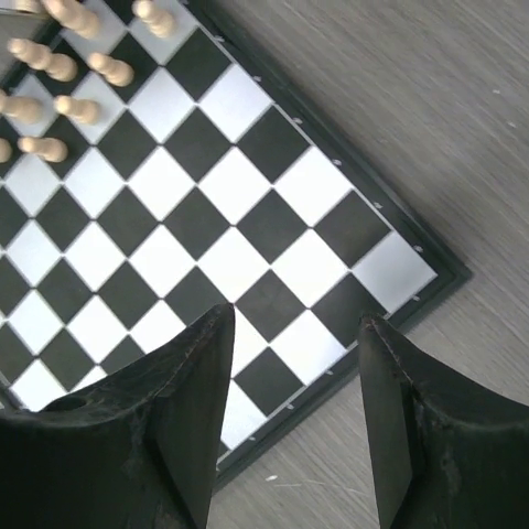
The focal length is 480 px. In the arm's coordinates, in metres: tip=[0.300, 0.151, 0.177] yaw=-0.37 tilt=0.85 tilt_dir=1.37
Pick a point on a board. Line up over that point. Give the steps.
Board: at (211, 203)
Spot straight below the gripper: (343, 282)
Gap right in the picture ≈ -0.086 m
Gap up in the picture ≈ 0.049 m
Picture right, in the arm's axes = (cos(yaw), sin(yaw)) = (cos(-0.37), sin(-0.37)) = (0.932, -0.362)
Picture up, in the arm's axes = (-sin(yaw), cos(yaw)) = (0.362, 0.932)
Move = gap right × picture right + gap up × picture up = -0.086 × (0.932, -0.362) + 0.049 × (0.362, 0.932) = (-0.062, 0.077) m
Target = tip + move = (0.300, 0.151) + (-0.062, 0.077) = (0.238, 0.228) m
Distance to move = √((-0.062)² + 0.077²) = 0.099 m
Lined up to begin with (within 0.02 m)? 0.099 ≥ 0.02, so no
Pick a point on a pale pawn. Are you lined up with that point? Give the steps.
Pale pawn: at (81, 109)
Spot straight below the gripper: (343, 282)
Gap right in the picture ≈ -0.170 m
Gap up in the picture ≈ 0.110 m
Picture right, in the arm's axes = (cos(yaw), sin(yaw)) = (cos(-0.37), sin(-0.37)) = (0.932, -0.362)
Picture up, in the arm's axes = (-sin(yaw), cos(yaw)) = (0.362, 0.932)
Move = gap right × picture right + gap up × picture up = -0.170 × (0.932, -0.362) + 0.110 × (0.362, 0.932) = (-0.119, 0.164) m
Target = tip + move = (0.300, 0.151) + (-0.119, 0.164) = (0.181, 0.315) m
Distance to move = √((-0.119)² + 0.164²) = 0.203 m
Lined up (within 0.02 m)? 0.203 ≥ 0.02, so no
